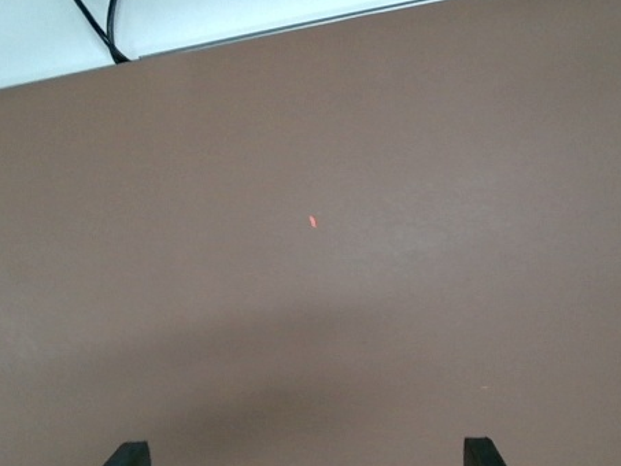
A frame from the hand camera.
Prompt: Point (x=274, y=7) is how far from the camera in millimetres? Just the number.
Response: 546

Prompt: For this image, is the camera closer to point (x=594, y=420) or not, when compared with point (x=7, y=18)?
Response: yes

Prompt: If you stretched a string from point (x=10, y=37) straight to point (x=617, y=369), how long would it be in millimetres? Just the number.
Response: 692

Prompt: i need the depth for point (x=10, y=37)
Report lengths in millimetres. Just the number.
Response: 563

